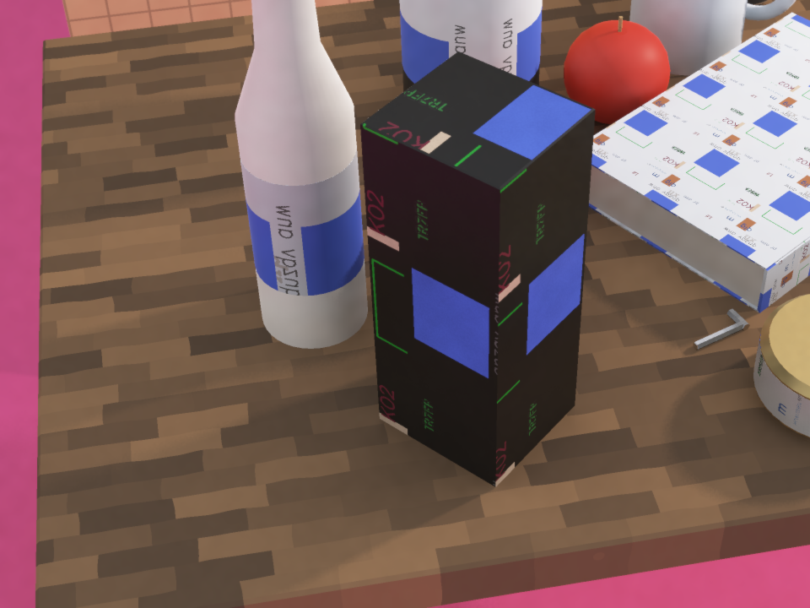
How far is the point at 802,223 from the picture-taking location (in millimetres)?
822

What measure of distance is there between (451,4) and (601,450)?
0.28 m

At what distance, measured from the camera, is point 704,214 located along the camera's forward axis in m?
0.83

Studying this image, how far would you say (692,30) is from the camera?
961 mm

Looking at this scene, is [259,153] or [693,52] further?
[693,52]

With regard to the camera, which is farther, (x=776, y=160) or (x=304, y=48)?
(x=776, y=160)

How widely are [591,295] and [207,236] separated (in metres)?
0.23

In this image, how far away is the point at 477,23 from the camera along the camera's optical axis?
868 mm

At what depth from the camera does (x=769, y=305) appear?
2.695ft

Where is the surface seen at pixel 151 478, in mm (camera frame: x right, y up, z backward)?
(-129, -89, -745)

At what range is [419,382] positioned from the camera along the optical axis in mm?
723

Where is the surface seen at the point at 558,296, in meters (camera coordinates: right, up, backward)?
(0.072, 0.003, -0.693)

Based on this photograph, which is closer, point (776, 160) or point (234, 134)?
point (776, 160)

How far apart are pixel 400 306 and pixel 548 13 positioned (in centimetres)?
42.1

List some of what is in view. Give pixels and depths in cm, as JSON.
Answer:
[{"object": "hex key", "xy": [724, 332], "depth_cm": 80.1}]

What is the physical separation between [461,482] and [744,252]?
0.687 ft

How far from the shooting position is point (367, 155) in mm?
647

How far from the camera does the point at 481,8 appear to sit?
86.1cm
